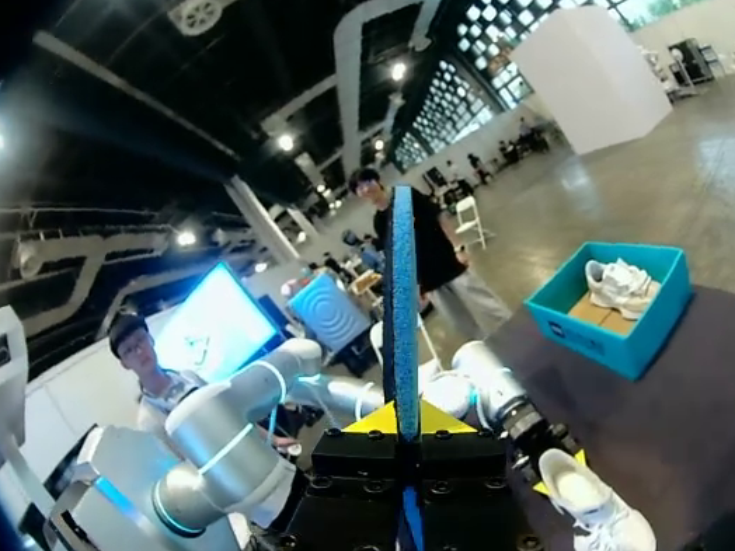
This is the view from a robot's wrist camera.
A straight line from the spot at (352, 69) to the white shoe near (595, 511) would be 7.4 m long.
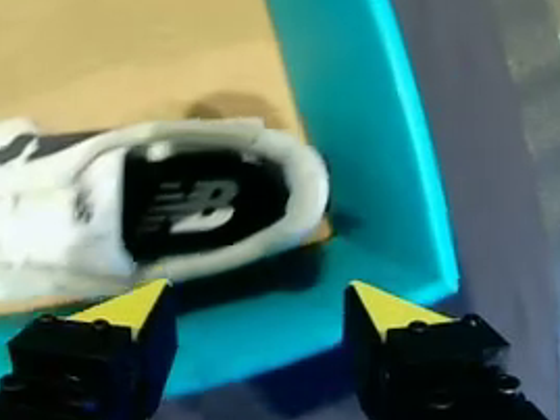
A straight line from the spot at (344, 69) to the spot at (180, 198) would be 0.1 m long.
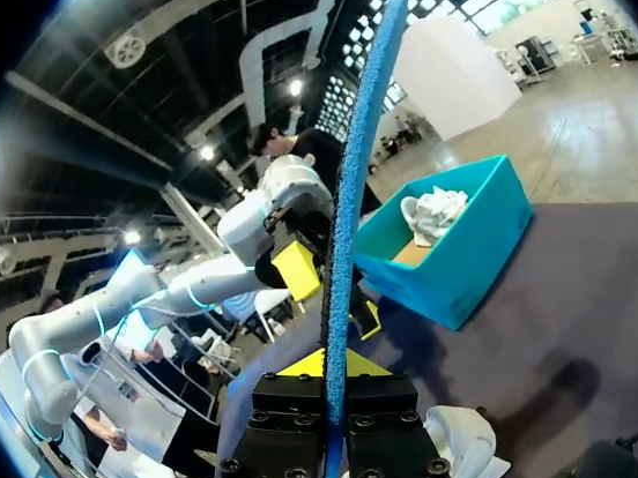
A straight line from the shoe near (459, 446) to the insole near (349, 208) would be 0.2 m long.
